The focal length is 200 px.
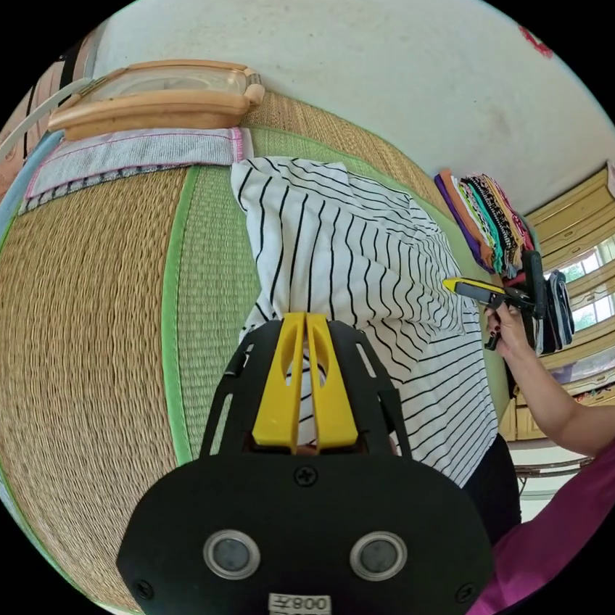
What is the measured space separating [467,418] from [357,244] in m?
0.46

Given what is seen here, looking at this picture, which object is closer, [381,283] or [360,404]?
[360,404]

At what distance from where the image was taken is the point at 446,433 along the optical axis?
0.29 meters

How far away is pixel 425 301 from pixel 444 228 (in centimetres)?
48.1

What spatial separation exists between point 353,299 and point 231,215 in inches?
7.48

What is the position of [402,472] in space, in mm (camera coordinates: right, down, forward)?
(28, 47, 43)

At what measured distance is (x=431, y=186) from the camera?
30.39 inches

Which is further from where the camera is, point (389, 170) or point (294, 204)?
point (389, 170)

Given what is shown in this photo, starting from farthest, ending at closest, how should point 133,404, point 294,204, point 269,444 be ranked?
1. point 294,204
2. point 133,404
3. point 269,444

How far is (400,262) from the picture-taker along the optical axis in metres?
0.35

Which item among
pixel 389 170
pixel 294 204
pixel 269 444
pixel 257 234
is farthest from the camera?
pixel 389 170

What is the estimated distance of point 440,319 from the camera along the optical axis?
360 mm

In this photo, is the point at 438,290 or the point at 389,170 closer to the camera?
the point at 438,290

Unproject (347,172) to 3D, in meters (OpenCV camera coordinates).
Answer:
(0.090, -0.303, 0.402)

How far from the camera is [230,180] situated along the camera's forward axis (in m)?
0.23

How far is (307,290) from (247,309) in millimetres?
70

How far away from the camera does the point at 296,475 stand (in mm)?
44

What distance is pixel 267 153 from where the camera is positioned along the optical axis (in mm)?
307

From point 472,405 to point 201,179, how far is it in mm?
699

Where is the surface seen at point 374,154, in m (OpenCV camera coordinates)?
(0.217, -0.501, 0.545)

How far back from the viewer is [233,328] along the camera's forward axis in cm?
19.2

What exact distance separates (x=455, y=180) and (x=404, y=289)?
38.40 inches

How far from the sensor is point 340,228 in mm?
308
